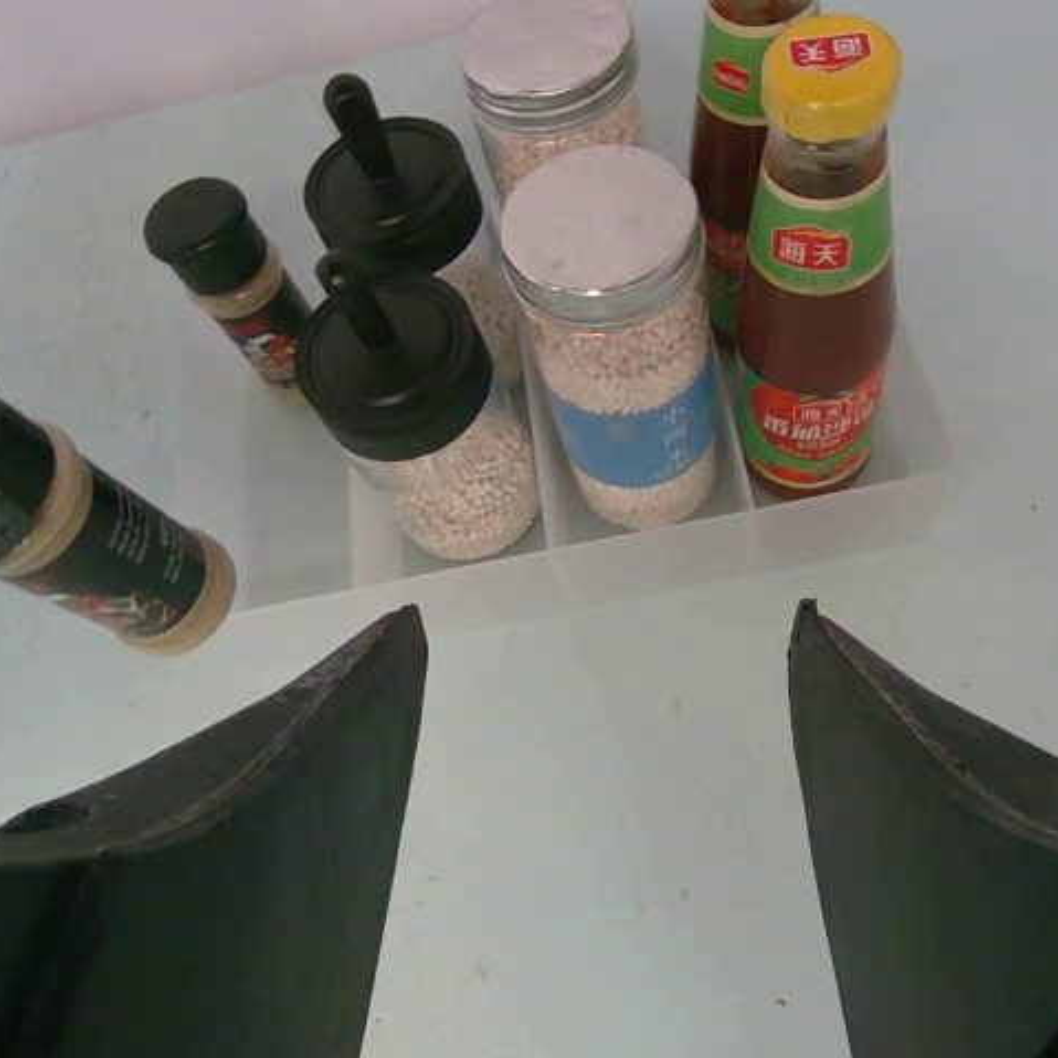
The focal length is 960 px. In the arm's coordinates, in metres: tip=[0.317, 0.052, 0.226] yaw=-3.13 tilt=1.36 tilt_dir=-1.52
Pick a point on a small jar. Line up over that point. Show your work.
Small jar: at (601, 230)
Spot straight below the gripper: (708, 845)
Gap right in the picture ~ -0.010 m
Gap up in the picture ~ 0.142 m
Picture right, in the arm's axes = (cos(yaw), sin(yaw)) = (cos(-3.13), sin(-3.13)) = (-1.000, -0.012)
Picture up, in the arm's axes = (-sin(yaw), cos(yaw)) = (0.012, -1.000)
Move = gap right * picture right + gap up * picture up = -0.010 * (-1.000, -0.012) + 0.142 * (0.012, -1.000) = (0.012, -0.142) m
Target = tip + move = (0.317, 0.052) + (0.012, -0.142) = (0.329, -0.090) m
Length of the move = sqrt(0.012**2 + (-0.142)**2) = 0.143 m
Already lined up (within 0.02 m)? 0.143 >= 0.02, so no
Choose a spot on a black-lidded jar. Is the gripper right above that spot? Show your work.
Black-lidded jar: at (204, 237)
Spot straight below the gripper: (708, 845)
Gap right in the picture ~ -0.167 m
Gap up in the picture ~ 0.203 m
Picture right, in the arm's axes = (cos(yaw), sin(yaw)) = (cos(-3.13), sin(-3.13)) = (-1.000, -0.012)
Picture up, in the arm's axes = (-sin(yaw), cos(yaw)) = (0.012, -1.000)
Move = gap right * picture right + gap up * picture up = -0.167 * (-1.000, -0.012) + 0.203 * (0.012, -1.000) = (0.169, -0.201) m
Target = tip + move = (0.317, 0.052) + (0.169, -0.201) = (0.486, -0.149) m
Length of the move = sqrt(0.169**2 + (-0.201)**2) = 0.263 m
Lined up (within 0.02 m)? 0.263 >= 0.02, so no
